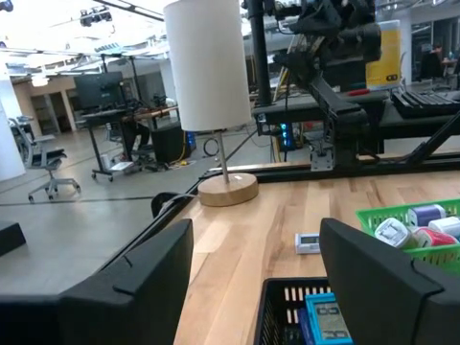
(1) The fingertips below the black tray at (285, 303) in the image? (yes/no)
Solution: No.
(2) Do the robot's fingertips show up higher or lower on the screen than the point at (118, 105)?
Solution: Lower.
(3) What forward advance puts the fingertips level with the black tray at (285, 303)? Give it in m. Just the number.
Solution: 0.151
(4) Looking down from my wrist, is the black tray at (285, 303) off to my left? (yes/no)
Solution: No.
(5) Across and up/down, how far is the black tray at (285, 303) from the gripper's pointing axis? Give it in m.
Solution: 0.044 right, then 0.170 down
